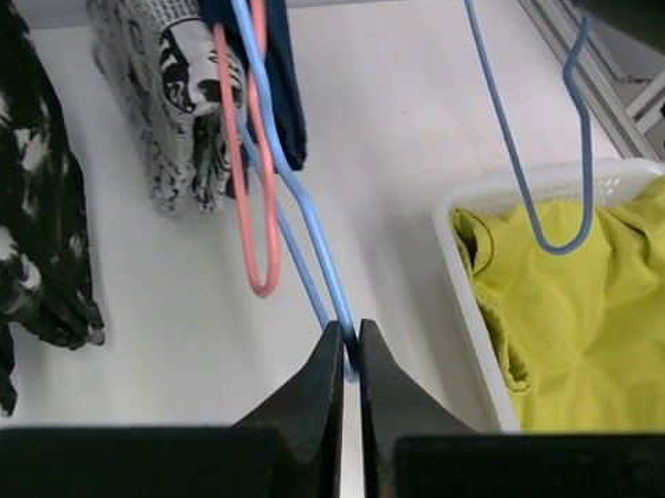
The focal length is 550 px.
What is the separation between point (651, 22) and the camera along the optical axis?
0.143 m

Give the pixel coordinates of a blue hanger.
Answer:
(274, 138)

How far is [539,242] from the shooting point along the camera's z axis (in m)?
0.454

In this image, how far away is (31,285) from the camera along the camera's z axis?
0.948 feet

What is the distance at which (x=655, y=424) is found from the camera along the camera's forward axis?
1.513 feet

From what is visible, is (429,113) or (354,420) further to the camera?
(429,113)

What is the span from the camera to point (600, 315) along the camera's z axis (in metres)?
0.501

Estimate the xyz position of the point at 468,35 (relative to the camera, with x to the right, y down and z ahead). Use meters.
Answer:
(0.175, -0.275, 0.699)

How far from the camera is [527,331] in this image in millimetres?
472

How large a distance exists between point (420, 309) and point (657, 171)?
26.5cm

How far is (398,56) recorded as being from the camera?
0.659m

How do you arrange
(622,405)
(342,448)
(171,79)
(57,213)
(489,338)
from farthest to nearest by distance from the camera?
(622,405) > (489,338) > (57,213) > (171,79) > (342,448)

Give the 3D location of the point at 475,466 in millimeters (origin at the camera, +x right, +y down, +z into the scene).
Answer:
(9, 13, 32)

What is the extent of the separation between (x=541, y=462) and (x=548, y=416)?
47.1 cm

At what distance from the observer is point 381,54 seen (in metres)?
0.655

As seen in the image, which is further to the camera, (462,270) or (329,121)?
(329,121)

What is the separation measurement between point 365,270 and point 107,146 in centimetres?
27.5

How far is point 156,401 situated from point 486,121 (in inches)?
18.40
